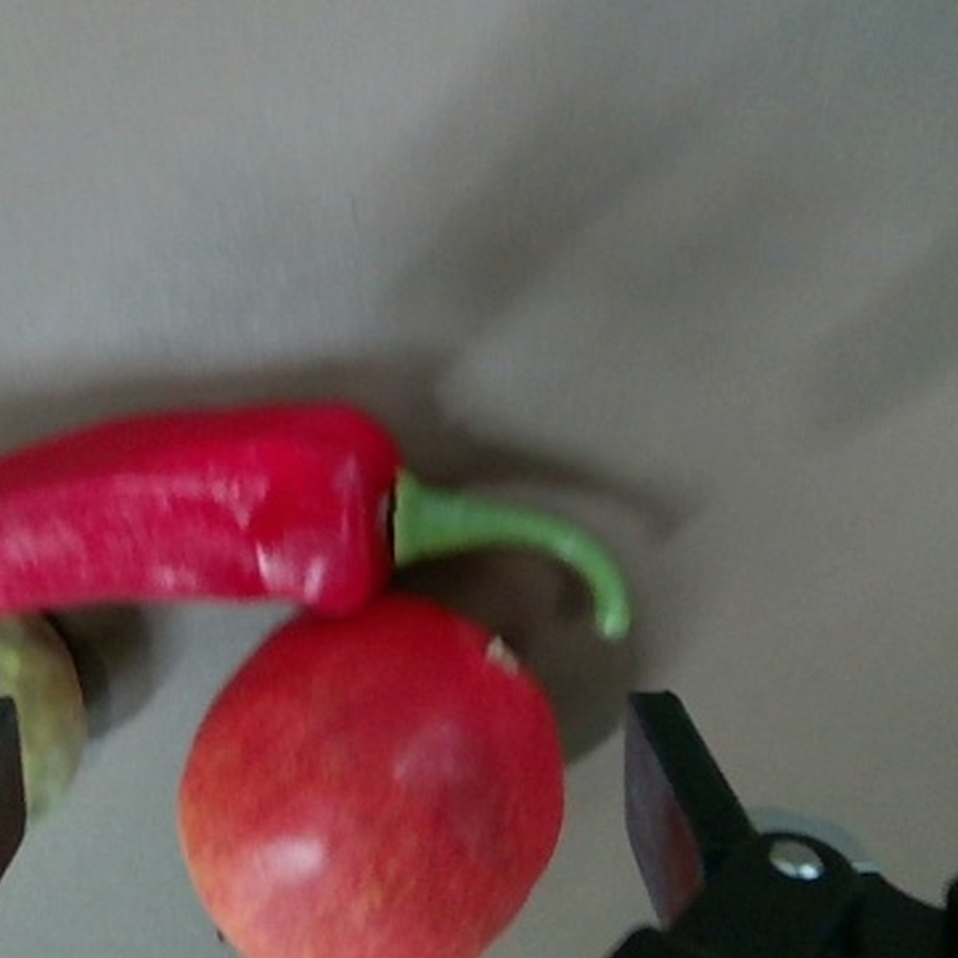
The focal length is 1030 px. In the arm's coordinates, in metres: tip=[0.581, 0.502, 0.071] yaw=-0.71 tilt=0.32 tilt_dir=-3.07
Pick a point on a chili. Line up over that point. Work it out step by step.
Chili: at (295, 504)
Where the gripper would land: (379, 589)
Error right in the image ≈ -0.015 m
Error up in the image ≈ 0.019 m
Image right, in the arm's axes = (cos(yaw), sin(yaw)) = (cos(-0.71), sin(-0.71)) = (0.758, -0.652)
Image up, in the arm's axes = (-sin(yaw), cos(yaw)) = (0.652, 0.758)
Move = error right * image right + error up * image up = -0.015 * (0.758, -0.652) + 0.019 * (0.652, 0.758) = (0.001, 0.024) m
New position = tip + move = (0.581, 0.502) + (0.001, 0.024) = (0.582, 0.526) m
Length of the move = sqrt(0.001^2 + 0.024^2) = 0.024 m
Lined up to begin with (within 0.02 m)? 0.024 >= 0.02, so no
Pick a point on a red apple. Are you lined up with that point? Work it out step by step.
Red apple: at (371, 787)
Where the gripper would land: (379, 589)
Error right in the image ≈ 0.006 m
Error up in the image ≈ -0.019 m
Image right, in the arm's axes = (cos(yaw), sin(yaw)) = (cos(-0.71), sin(-0.71)) = (0.758, -0.652)
Image up, in the arm's axes = (-sin(yaw), cos(yaw)) = (0.652, 0.758)
Move = error right * image right + error up * image up = 0.006 * (0.758, -0.652) + (-0.019) * (0.652, 0.758) = (-0.008, -0.018) m
New position = tip + move = (0.581, 0.502) + (-0.008, -0.018) = (0.573, 0.484) m
Length of the move = sqrt((-0.008)^2 + (-0.018)^2) = 0.01970 m
Lined up (within 0.02 m)? 0.01970 < 0.02, so yes
